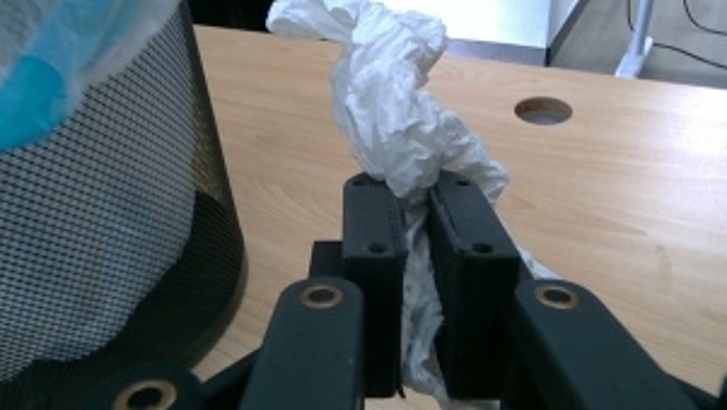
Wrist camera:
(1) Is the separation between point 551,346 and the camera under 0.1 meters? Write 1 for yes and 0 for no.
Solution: 1
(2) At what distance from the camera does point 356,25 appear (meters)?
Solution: 0.128 meters
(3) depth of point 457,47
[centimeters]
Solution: 187.7 centimeters
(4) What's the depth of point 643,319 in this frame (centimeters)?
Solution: 28.9 centimeters
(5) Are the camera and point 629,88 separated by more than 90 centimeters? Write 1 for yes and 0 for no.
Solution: 0
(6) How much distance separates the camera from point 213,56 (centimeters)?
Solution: 64.8 centimeters
